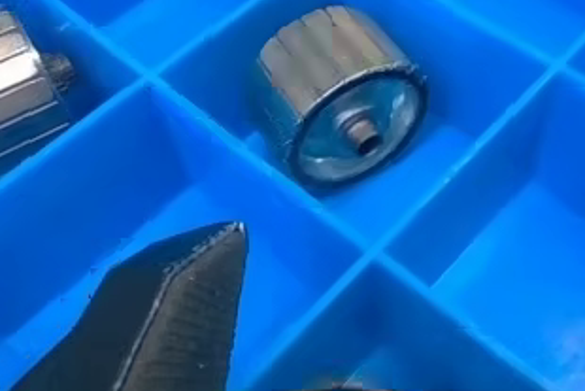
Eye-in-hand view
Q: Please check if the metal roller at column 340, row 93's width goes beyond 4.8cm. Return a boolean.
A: False
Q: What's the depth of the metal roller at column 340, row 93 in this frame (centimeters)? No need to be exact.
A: 15cm
